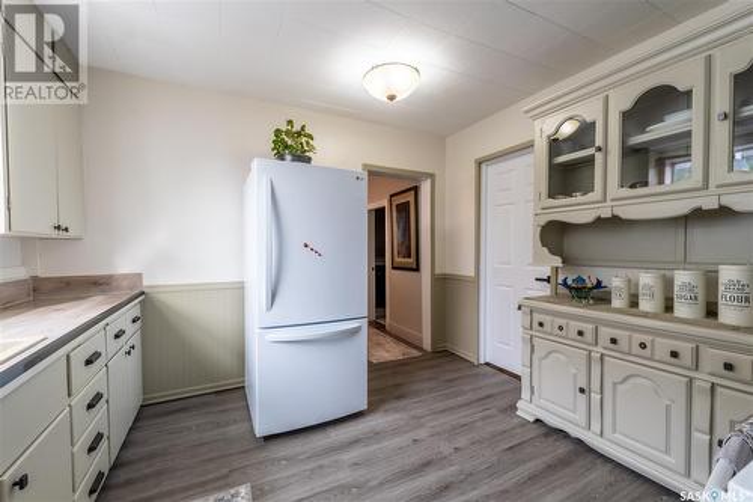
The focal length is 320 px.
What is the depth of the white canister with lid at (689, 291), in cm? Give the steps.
Opposite edges: (689, 270), (689, 318)
Actual span ≈ 23.5 cm
Span in pixels = 318 - 270 = 48 px
Distance = focal length * actual span / span in pixels = 320 * 23.5 / 48 = 156.7 cm
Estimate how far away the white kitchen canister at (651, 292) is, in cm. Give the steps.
Opposite edges: (651, 271), (651, 312)
Actual span ≈ 22.1 cm
Span in pixels = 312 - 271 = 41 px
Distance = focal length * actual span / span in pixels = 320 * 22.1 / 41 = 172.5 cm
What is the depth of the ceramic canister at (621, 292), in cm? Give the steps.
Opposite edges: (620, 276), (620, 308)
Actual span ≈ 18.7 cm
Span in pixels = 308 - 276 = 32 px
Distance = focal length * actual span / span in pixels = 320 * 18.7 / 32 = 187.0 cm
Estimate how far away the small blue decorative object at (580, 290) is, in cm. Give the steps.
Opposite edges: (559, 285), (606, 285)
Actual span ≈ 29.8 cm
Span in pixels = 606 - 559 = 47 px
Distance = focal length * actual span / span in pixels = 320 * 29.8 / 47 = 202.9 cm
